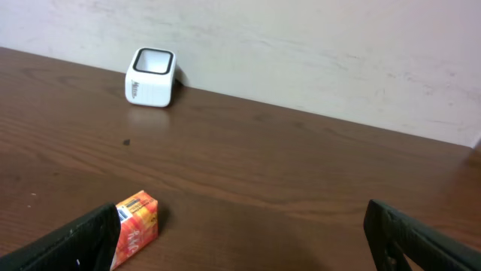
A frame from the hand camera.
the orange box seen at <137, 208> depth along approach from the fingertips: 0.10 m
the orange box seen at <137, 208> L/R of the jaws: Left
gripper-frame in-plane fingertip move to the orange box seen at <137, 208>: Left 0.09 m and down 0.08 m
